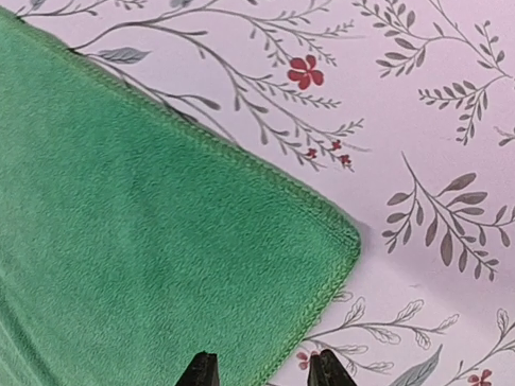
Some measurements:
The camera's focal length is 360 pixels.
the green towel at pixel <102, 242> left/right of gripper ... left
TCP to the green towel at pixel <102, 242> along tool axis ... 8 cm
